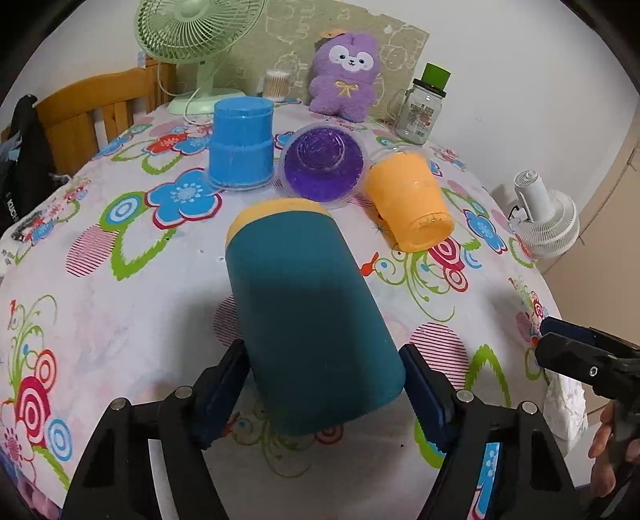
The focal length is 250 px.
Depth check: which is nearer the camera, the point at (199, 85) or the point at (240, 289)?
That would be the point at (240, 289).

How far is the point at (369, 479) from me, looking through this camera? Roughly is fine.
I'd estimate 99 millimetres.

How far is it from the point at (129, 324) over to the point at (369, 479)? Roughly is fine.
That's roughly 168 millimetres.

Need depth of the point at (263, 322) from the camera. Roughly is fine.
The depth is 94 millimetres.

